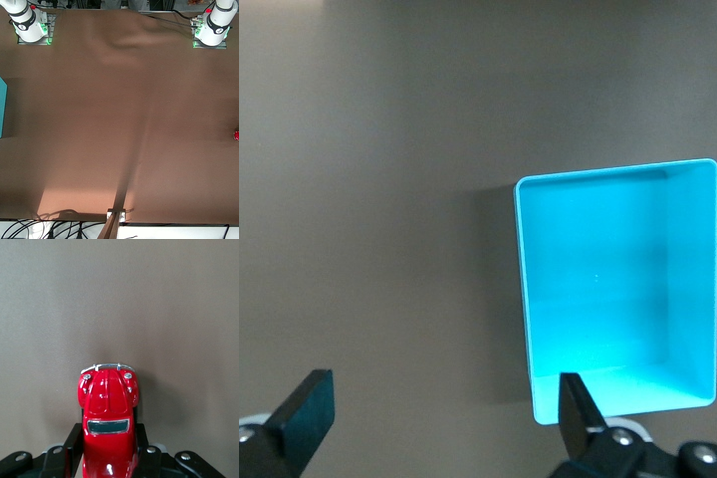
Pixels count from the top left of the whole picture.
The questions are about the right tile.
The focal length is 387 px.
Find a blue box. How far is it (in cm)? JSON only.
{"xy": [617, 289], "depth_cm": 55.8}
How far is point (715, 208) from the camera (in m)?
0.449
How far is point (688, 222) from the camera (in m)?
0.499
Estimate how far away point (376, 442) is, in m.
0.581
